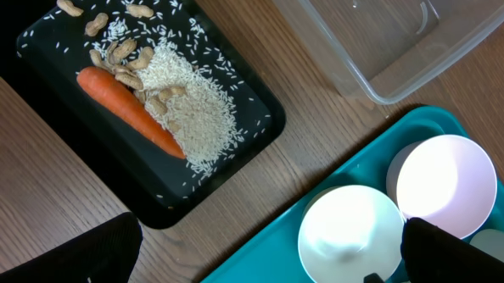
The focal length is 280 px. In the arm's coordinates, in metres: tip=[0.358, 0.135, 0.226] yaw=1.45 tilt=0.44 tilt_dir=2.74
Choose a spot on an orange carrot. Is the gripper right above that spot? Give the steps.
Orange carrot: pixel (127, 109)
Going straight down, the gripper lands at: (245, 153)
Gap right in the picture ≈ -0.123 m
Gap up in the picture ≈ 0.046 m
Picture right, in the arm's axes = (cos(yaw), sin(yaw)) = (cos(1.45), sin(1.45)) = (0.121, 0.993)
Picture up, in the arm's axes = (-sin(yaw), cos(yaw)) = (-0.993, 0.121)
Move = gap right × picture right + gap up × picture up = -0.123 × (0.121, 0.993) + 0.046 × (-0.993, 0.121) = (-0.061, -0.117) m
Goal = tip + move = (0.358, 0.135) + (-0.061, -0.117) = (0.297, 0.018) m
Length of the move = √((-0.061)² + (-0.117)²) = 0.132 m
Lined up (within 0.02 m)? 0.132 ≥ 0.02, so no
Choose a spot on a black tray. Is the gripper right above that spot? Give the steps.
Black tray: pixel (144, 173)
Going straight down, the gripper lands at: (245, 153)
Gap right in the picture ≈ -0.113 m
Gap up in the picture ≈ -0.024 m
Picture right, in the arm's axes = (cos(yaw), sin(yaw)) = (cos(1.45), sin(1.45)) = (0.121, 0.993)
Picture up, in the arm's axes = (-sin(yaw), cos(yaw)) = (-0.993, 0.121)
Move = gap right × picture right + gap up × picture up = -0.113 × (0.121, 0.993) + (-0.024) × (-0.993, 0.121) = (0.010, -0.115) m
Goal = tip + move = (0.358, 0.135) + (0.010, -0.115) = (0.368, 0.020) m
Length of the move = √(0.010² + (-0.115)²) = 0.115 m
Lined up (within 0.02 m)? 0.115 ≥ 0.02, so no
